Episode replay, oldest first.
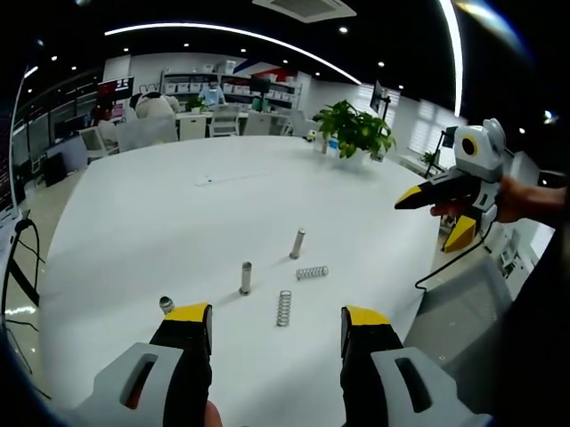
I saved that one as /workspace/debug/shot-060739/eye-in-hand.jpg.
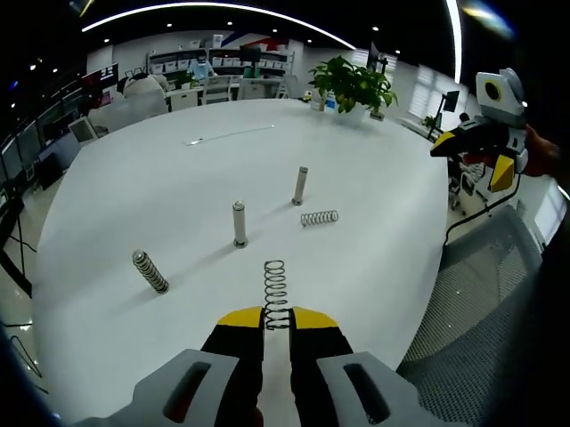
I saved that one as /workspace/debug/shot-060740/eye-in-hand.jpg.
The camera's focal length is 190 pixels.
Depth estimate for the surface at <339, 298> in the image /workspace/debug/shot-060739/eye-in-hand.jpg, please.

Maybe 26.3cm.

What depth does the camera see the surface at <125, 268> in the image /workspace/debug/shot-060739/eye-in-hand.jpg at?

That's 22.2cm.

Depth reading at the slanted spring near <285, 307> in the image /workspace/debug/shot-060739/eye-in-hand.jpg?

It's about 23.9cm away.

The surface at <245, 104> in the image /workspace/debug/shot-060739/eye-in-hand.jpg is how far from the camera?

That's 478.1cm.

